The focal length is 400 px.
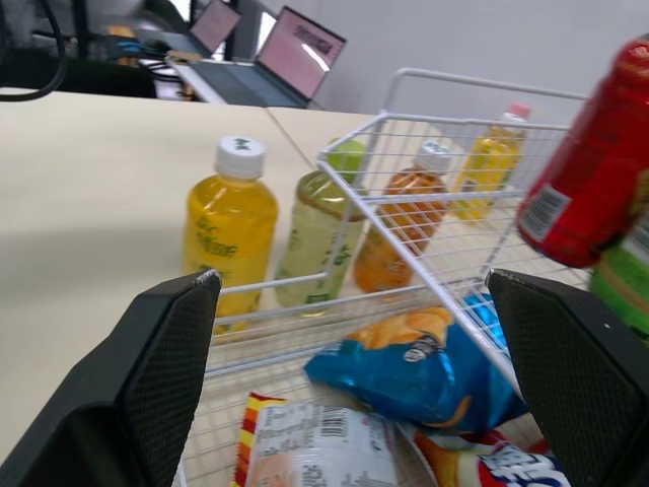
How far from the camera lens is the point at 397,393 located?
0.221 m

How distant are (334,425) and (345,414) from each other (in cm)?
1.1

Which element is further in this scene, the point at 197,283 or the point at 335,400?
the point at 335,400

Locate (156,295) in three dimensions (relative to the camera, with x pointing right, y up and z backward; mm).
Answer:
(-32, -10, -75)

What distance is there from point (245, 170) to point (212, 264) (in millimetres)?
67

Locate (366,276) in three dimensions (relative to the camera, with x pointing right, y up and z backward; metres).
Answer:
(0.039, -0.030, -0.383)

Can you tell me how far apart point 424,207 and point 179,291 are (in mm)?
280

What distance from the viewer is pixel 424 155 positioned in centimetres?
32.4

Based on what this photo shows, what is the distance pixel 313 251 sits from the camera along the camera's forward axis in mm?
313

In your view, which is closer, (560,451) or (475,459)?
(560,451)

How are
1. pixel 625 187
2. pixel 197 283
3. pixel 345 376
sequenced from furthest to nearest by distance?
pixel 345 376
pixel 625 187
pixel 197 283

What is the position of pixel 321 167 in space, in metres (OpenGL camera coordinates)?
(-0.002, 0.042, -0.215)

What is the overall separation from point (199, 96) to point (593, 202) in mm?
1005

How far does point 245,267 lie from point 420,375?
5.32 inches

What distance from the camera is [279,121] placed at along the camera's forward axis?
70.1cm

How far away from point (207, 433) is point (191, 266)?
0.112 m

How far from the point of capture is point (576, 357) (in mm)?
69

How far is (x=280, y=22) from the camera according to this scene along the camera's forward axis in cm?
123.5

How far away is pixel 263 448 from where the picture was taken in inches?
8.92

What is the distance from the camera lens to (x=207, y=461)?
248mm

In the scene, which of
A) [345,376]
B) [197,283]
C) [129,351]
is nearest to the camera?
[129,351]

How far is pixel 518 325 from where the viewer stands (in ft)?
0.295
